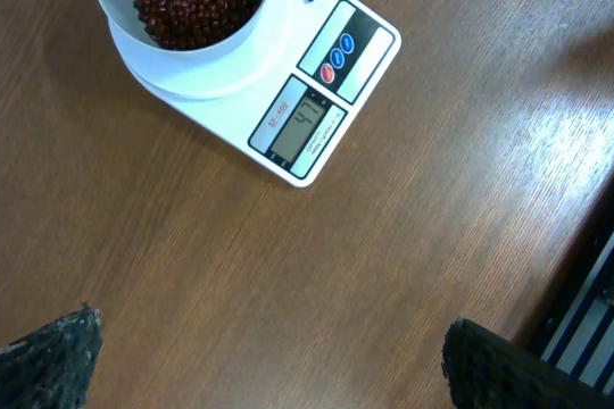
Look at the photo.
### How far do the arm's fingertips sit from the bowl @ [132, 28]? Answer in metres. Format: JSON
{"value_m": 0.236}

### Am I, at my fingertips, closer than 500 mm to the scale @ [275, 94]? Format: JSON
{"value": true}

